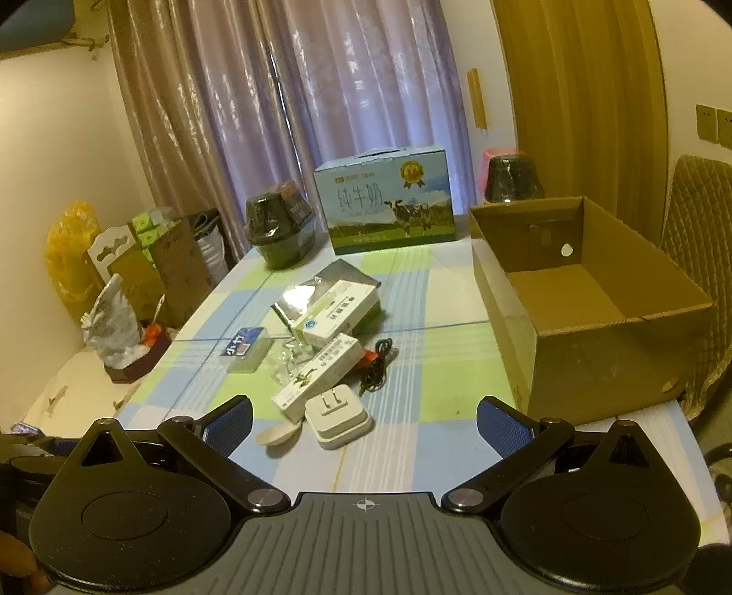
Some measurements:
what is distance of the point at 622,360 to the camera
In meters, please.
The point at 622,360 sits about 0.240 meters away.
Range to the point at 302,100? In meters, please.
Looks like 1.387 meters.
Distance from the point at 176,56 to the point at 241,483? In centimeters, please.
I'd say 211.1 centimeters.
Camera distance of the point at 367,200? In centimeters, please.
Around 68.2 centimeters.
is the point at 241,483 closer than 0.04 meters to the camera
No.
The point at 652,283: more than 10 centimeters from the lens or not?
Yes.
